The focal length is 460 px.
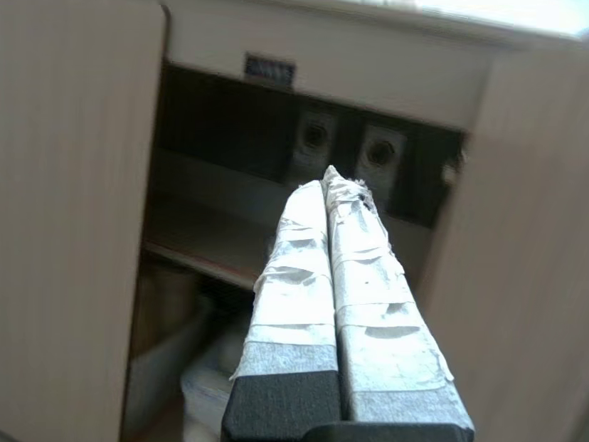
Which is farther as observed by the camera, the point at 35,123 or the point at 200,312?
the point at 200,312

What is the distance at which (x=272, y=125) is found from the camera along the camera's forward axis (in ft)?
3.230

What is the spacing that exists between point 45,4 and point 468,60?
573mm

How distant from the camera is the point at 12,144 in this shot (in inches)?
27.99

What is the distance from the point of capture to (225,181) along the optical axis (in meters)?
1.054

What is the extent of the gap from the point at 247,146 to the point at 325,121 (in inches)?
7.48

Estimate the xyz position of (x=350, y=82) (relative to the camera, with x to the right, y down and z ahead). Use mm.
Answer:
(65, -162, 536)

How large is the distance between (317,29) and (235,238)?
1.597 ft

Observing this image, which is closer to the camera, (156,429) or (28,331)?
(28,331)

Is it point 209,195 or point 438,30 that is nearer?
point 438,30

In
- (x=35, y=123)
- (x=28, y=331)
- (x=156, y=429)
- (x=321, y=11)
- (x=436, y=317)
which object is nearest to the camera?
(x=436, y=317)

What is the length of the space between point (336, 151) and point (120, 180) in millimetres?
452

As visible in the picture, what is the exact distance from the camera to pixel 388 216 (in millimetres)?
920

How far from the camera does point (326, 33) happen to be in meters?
0.530

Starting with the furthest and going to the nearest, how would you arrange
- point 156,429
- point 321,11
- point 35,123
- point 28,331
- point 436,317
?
point 156,429 → point 28,331 → point 35,123 → point 321,11 → point 436,317

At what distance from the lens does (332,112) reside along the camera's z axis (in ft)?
3.026

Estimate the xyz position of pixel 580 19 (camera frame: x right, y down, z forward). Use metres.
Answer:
(0.452, -0.319, 0.718)

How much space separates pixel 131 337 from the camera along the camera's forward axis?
730mm

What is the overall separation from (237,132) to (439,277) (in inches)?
26.60

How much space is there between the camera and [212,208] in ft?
3.487

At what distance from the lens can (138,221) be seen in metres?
0.661

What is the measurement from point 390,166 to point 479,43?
17.19 inches

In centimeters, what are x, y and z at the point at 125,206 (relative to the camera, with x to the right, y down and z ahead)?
(-24.9, -2.2, 66.6)
